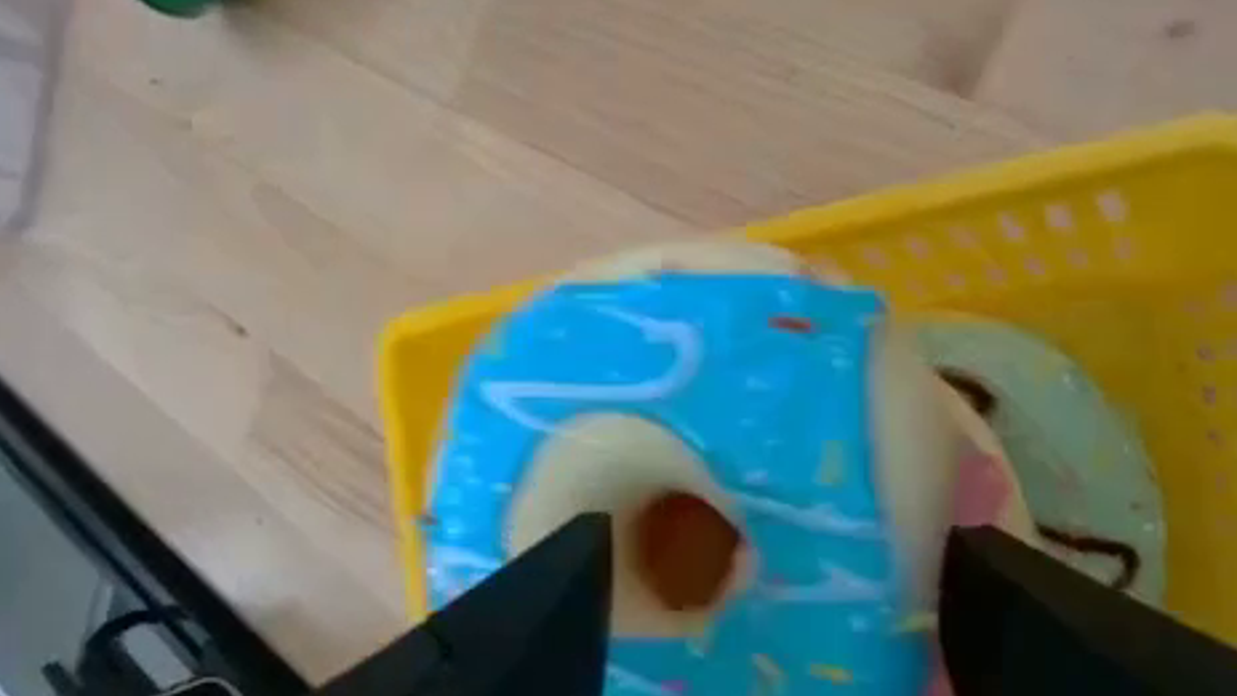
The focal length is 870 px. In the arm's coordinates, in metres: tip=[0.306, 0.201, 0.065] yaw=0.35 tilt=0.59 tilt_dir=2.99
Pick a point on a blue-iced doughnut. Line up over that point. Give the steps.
Blue-iced doughnut: at (662, 582)
Spot straight below the gripper: (785, 550)
Error right in the image ≈ -0.011 m
Error up in the image ≈ -0.002 m
Image right, in the arm's axes = (cos(yaw), sin(yaw)) = (cos(0.35), sin(0.35)) = (0.939, 0.343)
Image up, in the arm's axes = (-sin(yaw), cos(yaw)) = (-0.343, 0.939)
Move = error right × image right + error up × image up = -0.011 × (0.939, 0.343) + (-0.002) × (-0.343, 0.939) = (-0.010, -0.006) m
Goal = tip + move = (0.306, 0.201) + (-0.010, -0.006) = (0.296, 0.195) m
Length of the move = √((-0.010)² + (-0.006)²) = 0.012 m
Lined up to begin with (within 0.02 m)? 0.012 < 0.02, so yes
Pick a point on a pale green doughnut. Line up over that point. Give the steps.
Pale green doughnut: at (1043, 473)
Spot straight below the gripper: (785, 550)
Error right in the image ≈ 0.024 m
Error up in the image ≈ 0.006 m
Image right, in the arm's axes = (cos(yaw), sin(yaw)) = (cos(0.35), sin(0.35)) = (0.939, 0.343)
Image up, in the arm's axes = (-sin(yaw), cos(yaw)) = (-0.343, 0.939)
Move = error right × image right + error up × image up = 0.024 × (0.939, 0.343) + 0.006 × (-0.343, 0.939) = (0.020, 0.014) m
Goal = tip + move = (0.306, 0.201) + (0.020, 0.014) = (0.326, 0.215) m
Length of the move = √(0.020² + 0.014²) = 0.024 m
Lined up to begin with (within 0.02 m)? 0.024 ≥ 0.02, so no
